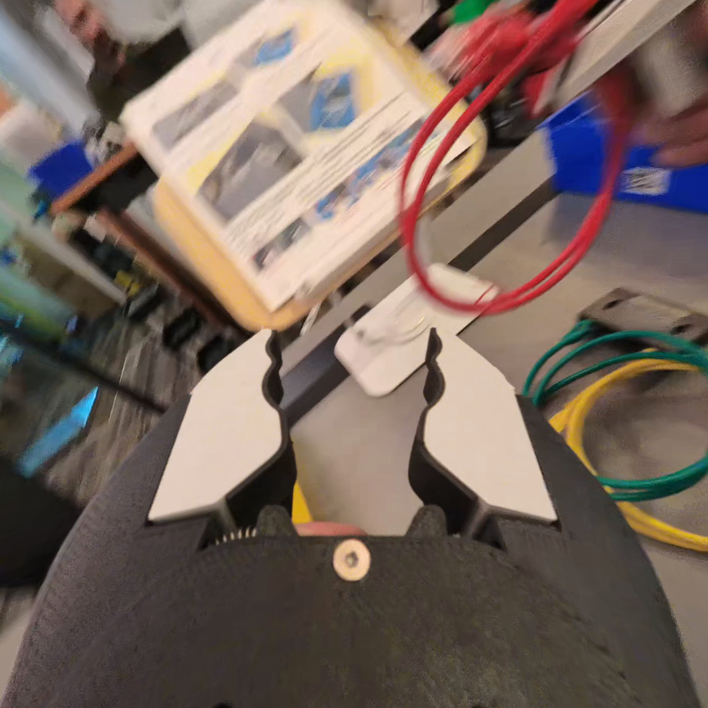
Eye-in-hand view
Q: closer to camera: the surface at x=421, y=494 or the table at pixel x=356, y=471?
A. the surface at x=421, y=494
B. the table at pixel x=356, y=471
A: A. the surface at x=421, y=494
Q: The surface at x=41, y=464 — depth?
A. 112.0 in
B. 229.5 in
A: A. 112.0 in
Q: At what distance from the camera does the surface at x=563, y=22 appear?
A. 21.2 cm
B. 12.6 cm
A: B. 12.6 cm
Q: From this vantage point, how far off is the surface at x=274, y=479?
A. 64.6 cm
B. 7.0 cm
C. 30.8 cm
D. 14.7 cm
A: B. 7.0 cm
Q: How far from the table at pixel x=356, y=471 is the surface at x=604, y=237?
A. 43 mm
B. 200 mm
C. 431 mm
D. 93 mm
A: C. 431 mm
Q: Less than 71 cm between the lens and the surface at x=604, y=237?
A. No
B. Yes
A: B. Yes
